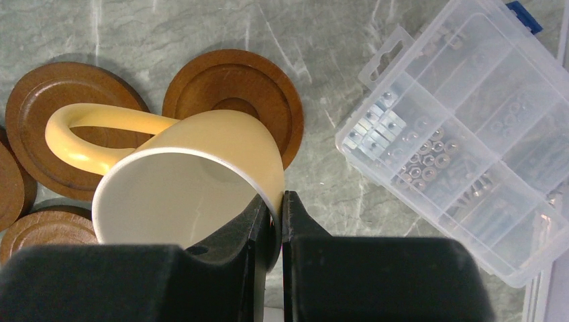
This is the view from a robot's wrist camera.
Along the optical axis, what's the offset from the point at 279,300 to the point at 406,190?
~0.157 m.
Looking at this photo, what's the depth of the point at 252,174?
~0.112 m.
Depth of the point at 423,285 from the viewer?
~0.030 m.
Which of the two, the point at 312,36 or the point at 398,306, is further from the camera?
The point at 312,36.
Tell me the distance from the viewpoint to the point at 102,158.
~0.120 m.
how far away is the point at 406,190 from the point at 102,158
~0.190 m.
